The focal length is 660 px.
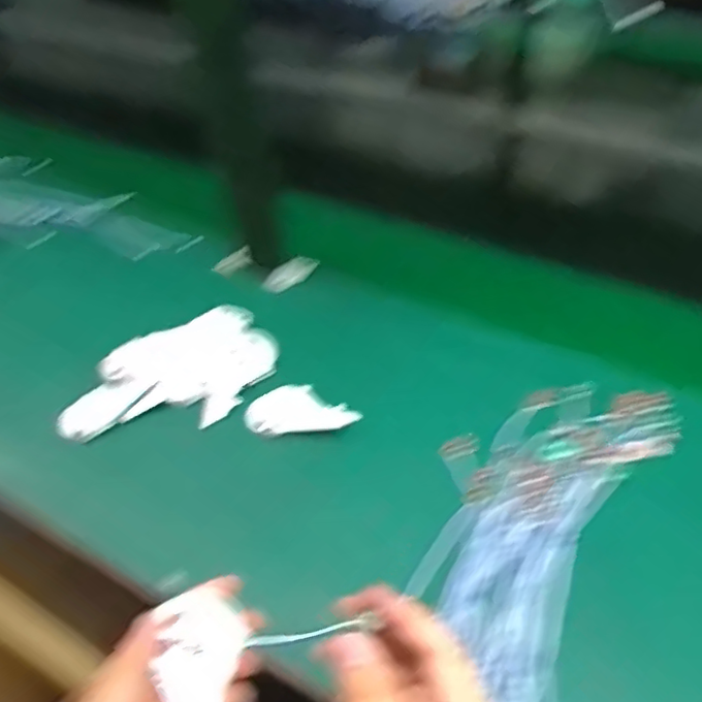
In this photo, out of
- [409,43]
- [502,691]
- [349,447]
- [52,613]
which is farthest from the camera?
[409,43]

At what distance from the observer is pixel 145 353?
68.1cm

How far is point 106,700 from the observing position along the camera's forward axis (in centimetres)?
33.4

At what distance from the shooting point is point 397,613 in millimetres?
329

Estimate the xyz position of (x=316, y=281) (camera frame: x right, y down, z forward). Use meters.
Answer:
(-0.042, -0.084, 0.790)

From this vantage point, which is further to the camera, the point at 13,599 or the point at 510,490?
the point at 13,599

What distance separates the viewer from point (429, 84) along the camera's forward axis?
180.7 cm

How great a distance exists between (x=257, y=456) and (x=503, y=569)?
0.628m

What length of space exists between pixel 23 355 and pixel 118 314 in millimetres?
136

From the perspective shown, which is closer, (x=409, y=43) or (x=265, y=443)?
(x=265, y=443)

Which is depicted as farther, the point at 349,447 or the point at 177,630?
the point at 349,447

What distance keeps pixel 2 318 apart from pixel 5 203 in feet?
0.489

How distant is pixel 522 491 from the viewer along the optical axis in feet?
1.824

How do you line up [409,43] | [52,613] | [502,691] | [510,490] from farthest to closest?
[409,43]
[52,613]
[510,490]
[502,691]

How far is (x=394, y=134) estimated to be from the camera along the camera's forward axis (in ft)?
6.230

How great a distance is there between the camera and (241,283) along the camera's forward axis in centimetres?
78.6

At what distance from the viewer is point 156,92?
1435 millimetres

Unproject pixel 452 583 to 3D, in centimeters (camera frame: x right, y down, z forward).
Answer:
(7.9, 18.0, 50.8)

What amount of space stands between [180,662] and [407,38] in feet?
5.167

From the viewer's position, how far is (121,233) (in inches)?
35.04

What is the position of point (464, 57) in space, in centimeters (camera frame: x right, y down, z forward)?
(30.6, -79.4, 177.6)

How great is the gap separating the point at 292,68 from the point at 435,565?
1.291m

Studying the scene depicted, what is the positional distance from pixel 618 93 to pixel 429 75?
1.668 feet
